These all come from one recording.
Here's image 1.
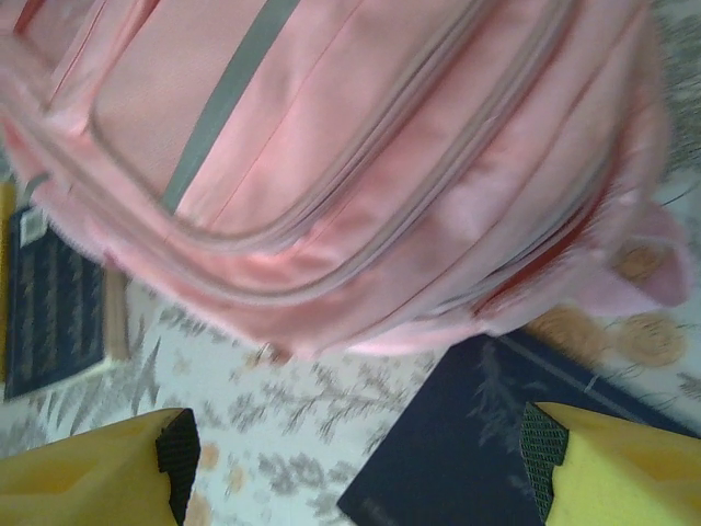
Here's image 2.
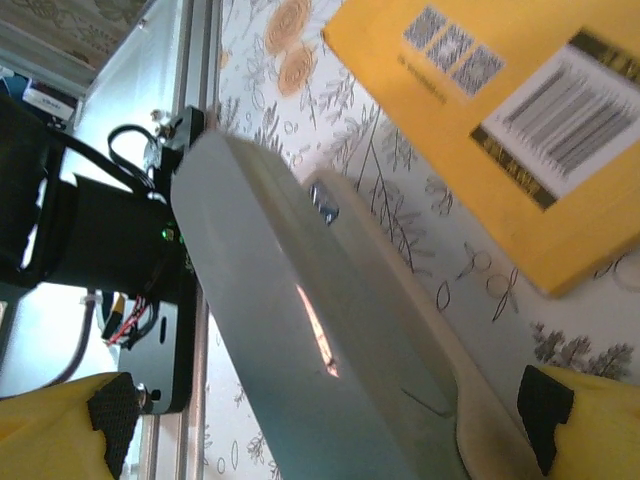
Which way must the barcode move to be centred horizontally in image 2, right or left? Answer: Left.
